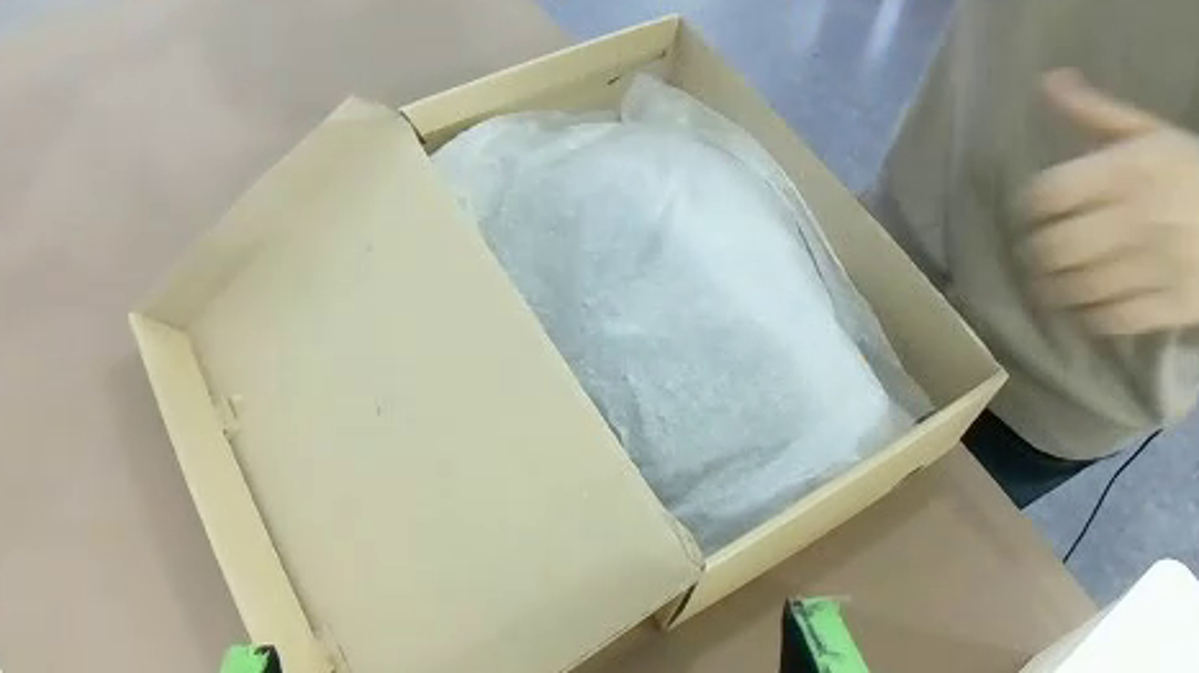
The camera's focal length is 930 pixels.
Is the breadth of the box at 432,520 smaller than 30 inches? yes
